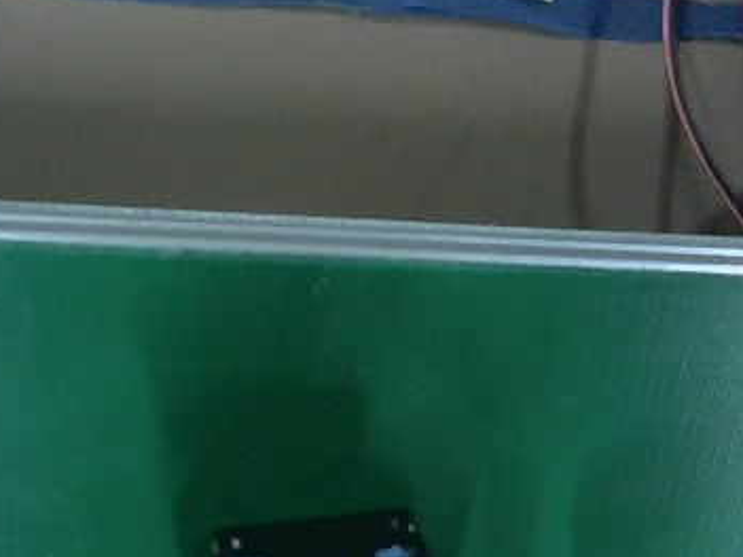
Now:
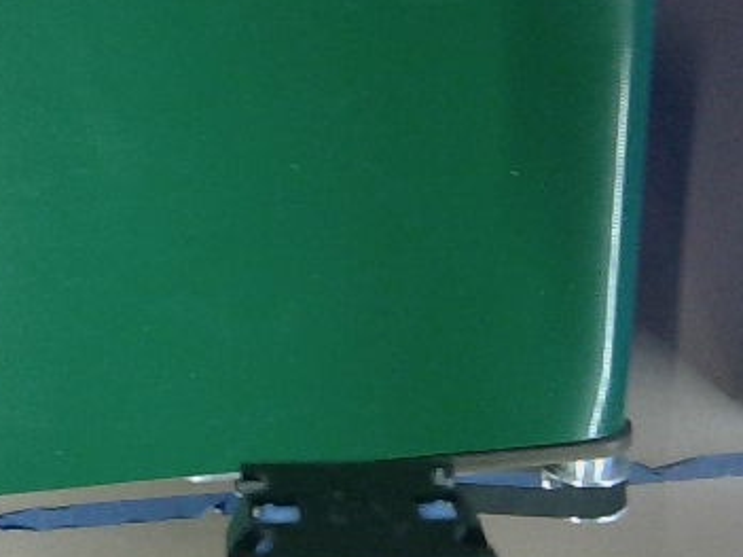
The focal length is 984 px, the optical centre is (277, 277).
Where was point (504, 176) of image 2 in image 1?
out of view
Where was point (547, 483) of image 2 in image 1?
out of view
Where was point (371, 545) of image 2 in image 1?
moved
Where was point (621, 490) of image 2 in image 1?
out of view
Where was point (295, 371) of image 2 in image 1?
out of view
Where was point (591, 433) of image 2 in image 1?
out of view
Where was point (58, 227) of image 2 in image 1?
out of view
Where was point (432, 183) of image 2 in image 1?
out of view
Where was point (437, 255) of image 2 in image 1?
out of view
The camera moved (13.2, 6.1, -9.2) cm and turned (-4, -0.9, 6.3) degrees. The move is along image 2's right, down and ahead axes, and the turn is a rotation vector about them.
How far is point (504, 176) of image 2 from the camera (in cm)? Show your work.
In image 1: out of view, so can't triangulate
Depth ≈ 27.1 cm
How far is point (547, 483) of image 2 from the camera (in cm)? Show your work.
In image 1: out of view, so can't triangulate
Depth ≈ 30.3 cm
